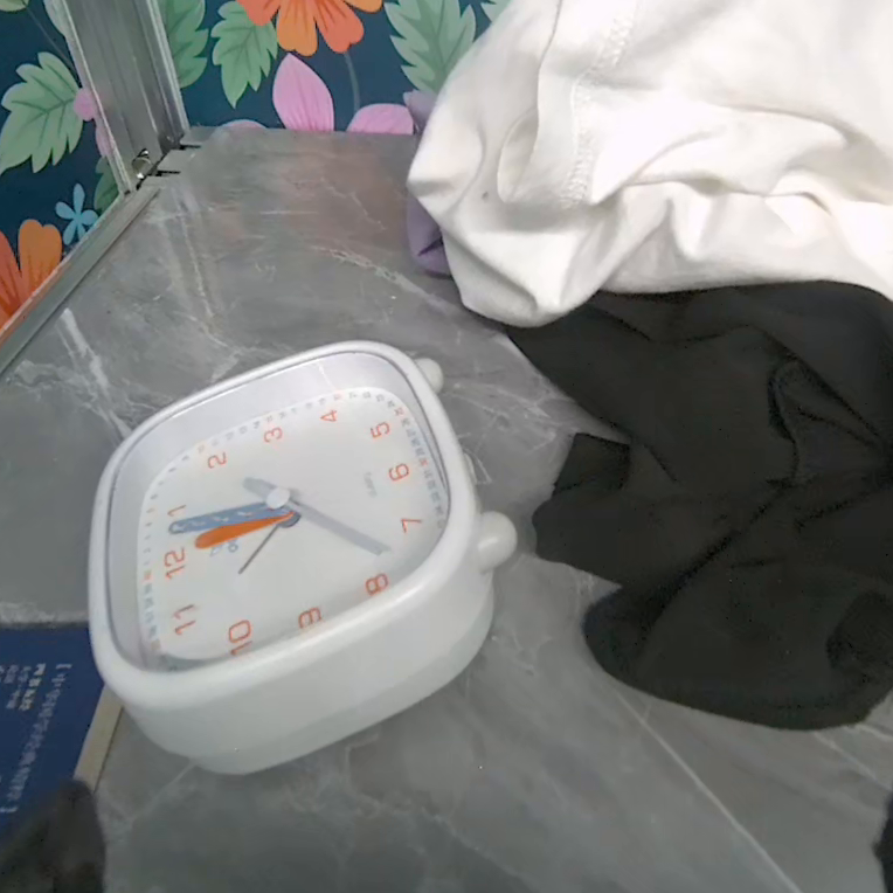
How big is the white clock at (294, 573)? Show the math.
True size ≈ 9.8 cm
Opposite edges: (209, 389), (365, 726)
Size in the image = √((365 - 209)² + (726 - 389)²) = 371 px
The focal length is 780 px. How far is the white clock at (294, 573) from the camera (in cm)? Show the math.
Depth = focal length · true size / size in the image = 780 · 9.8 / 371 = 20.6 cm
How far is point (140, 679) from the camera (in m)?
0.161
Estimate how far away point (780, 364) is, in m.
0.214
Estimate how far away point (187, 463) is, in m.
0.216
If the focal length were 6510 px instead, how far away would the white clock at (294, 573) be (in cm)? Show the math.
Depth = focal length · true size / size in the image = 6510 · 9.8 / 371 = 172.0 cm
